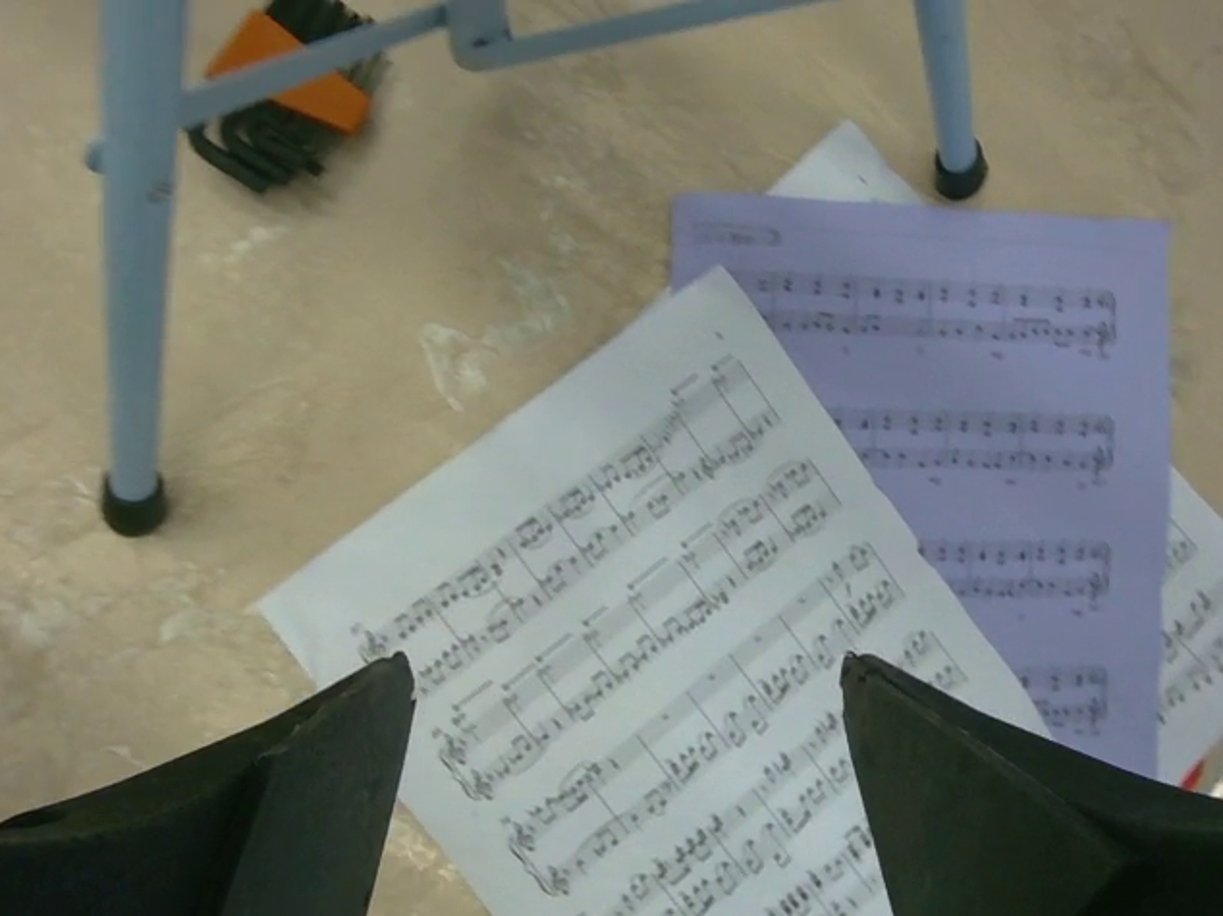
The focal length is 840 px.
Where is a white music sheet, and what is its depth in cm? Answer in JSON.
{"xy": [627, 579], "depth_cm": 31.3}
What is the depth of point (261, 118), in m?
0.283
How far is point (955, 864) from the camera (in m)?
0.097
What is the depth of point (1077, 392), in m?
0.346
